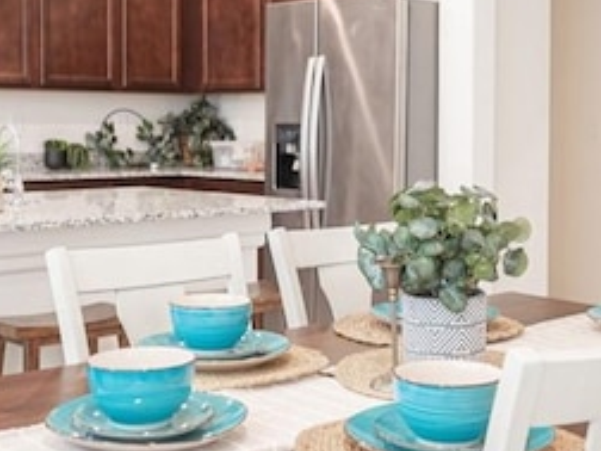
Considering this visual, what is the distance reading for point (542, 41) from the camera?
4.99 m

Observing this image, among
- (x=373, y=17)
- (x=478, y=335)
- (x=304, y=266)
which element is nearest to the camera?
(x=478, y=335)

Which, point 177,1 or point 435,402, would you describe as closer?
point 435,402

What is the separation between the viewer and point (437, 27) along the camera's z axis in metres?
4.73

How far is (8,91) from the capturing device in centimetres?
601

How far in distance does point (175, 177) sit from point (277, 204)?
2.60 m

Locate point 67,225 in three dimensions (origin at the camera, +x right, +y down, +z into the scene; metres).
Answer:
(-0.68, 0.00, 3.03)

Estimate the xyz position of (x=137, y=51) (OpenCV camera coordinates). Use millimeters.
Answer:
(-977, -1046, 6153)

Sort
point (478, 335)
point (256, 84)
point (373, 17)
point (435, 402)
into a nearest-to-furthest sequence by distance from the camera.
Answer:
point (435, 402) < point (478, 335) < point (373, 17) < point (256, 84)

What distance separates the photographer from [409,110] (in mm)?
4645

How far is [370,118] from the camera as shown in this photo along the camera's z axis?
15.5 ft

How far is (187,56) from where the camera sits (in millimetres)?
6378

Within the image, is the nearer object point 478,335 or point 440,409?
point 440,409

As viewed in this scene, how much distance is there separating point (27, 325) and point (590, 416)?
2.03 metres

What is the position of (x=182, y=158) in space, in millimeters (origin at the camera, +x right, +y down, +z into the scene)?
(-753, -431, 6599)

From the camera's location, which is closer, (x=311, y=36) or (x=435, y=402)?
(x=435, y=402)

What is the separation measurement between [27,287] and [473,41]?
2.41 metres

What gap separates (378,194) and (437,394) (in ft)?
11.3

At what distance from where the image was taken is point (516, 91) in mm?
4878

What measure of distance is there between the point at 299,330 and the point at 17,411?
721 millimetres

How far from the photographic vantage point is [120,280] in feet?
6.99

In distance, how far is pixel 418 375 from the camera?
4.58 ft

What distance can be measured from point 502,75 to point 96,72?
8.03 ft
